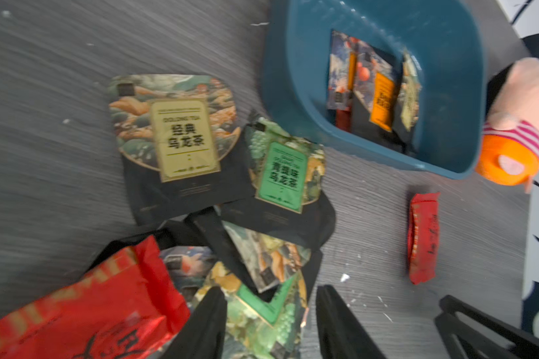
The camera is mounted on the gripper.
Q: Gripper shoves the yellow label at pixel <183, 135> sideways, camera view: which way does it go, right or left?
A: left
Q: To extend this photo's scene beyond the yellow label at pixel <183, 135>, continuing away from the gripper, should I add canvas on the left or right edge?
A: left
